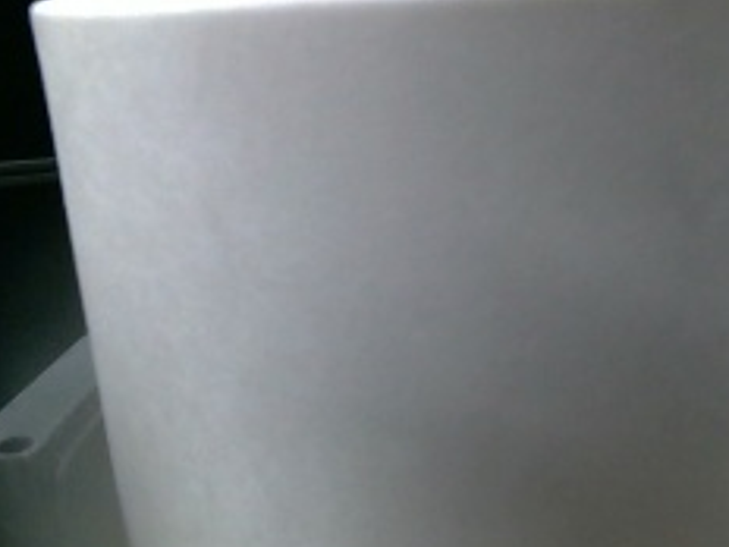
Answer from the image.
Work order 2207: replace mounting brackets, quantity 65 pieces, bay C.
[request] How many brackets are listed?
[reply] The work order lists 65 pieces.
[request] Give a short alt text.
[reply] Close-up of a blank pale surface
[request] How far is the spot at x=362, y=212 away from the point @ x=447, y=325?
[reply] 10 mm
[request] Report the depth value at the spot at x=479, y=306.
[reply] 47 mm
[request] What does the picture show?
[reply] A blurry, plain pale grey-white surface fills most of the view, with a dark background and part of a grey object with a hole at the left.
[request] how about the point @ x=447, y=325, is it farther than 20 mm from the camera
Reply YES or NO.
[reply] YES
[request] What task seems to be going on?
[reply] The task isn't clear, because a pale surface blocks most of the view.
